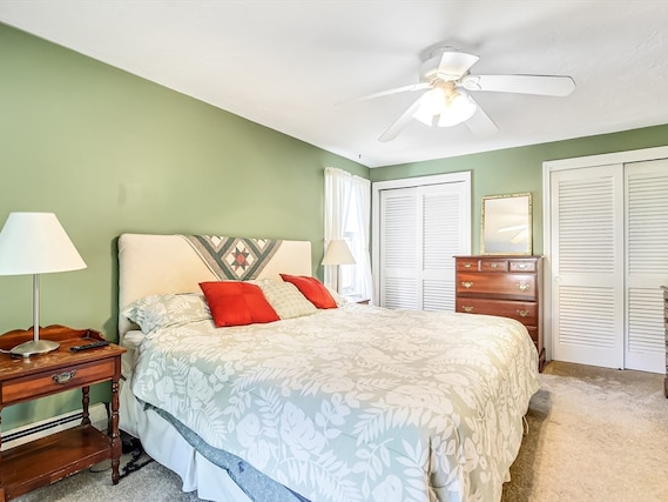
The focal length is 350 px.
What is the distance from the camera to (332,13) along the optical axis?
74.6 inches

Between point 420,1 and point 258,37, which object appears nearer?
point 420,1

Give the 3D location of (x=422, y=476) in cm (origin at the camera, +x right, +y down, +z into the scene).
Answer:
(26, 66, 102)

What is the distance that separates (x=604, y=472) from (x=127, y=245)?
127 inches

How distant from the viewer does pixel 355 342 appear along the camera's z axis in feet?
6.34

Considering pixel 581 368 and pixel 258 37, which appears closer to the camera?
pixel 258 37

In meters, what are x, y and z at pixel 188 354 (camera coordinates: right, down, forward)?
(-0.75, 0.54, 1.84)

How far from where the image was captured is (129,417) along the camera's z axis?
7.29 ft

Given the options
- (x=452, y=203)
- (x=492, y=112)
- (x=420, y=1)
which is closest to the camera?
(x=420, y=1)

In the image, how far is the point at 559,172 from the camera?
4.01 metres

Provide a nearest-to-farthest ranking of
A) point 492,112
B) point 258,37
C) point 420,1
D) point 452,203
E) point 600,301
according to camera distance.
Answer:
point 420,1
point 258,37
point 492,112
point 600,301
point 452,203

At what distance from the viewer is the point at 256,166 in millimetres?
3538

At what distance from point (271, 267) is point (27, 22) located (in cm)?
233

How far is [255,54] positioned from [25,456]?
2.60 meters

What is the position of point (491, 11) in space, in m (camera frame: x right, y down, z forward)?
(0.84, -1.27, 1.84)

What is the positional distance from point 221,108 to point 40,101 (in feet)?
4.32

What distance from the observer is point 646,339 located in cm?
358

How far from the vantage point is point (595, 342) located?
3820 mm

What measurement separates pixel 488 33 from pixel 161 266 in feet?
8.61

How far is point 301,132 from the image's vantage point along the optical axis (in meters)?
3.80

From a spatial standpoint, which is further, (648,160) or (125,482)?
(648,160)

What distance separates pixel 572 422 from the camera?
2.50m

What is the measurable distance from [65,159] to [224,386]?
1.83 m
